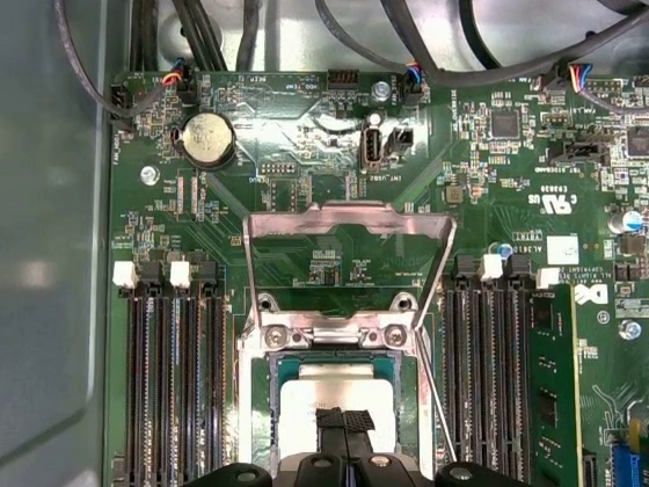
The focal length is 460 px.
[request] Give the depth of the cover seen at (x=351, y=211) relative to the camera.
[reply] The range from the camera to the cover seen at (x=351, y=211) is 123 mm.
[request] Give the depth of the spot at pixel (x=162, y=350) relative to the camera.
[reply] The range from the camera to the spot at pixel (x=162, y=350) is 176 mm.
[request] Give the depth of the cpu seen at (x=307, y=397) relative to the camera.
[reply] The range from the camera to the cpu seen at (x=307, y=397) is 171 mm.
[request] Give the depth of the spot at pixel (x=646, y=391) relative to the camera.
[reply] The range from the camera to the spot at pixel (x=646, y=391) is 186 mm.
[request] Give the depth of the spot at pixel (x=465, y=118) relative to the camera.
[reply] The range from the camera to the spot at pixel (x=465, y=118) is 193 mm.
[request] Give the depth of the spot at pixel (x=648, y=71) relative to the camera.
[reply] The range from the camera to the spot at pixel (x=648, y=71) is 211 mm.
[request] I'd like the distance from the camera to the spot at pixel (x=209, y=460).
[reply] Relative to the camera, the spot at pixel (x=209, y=460) sits at a depth of 174 mm.
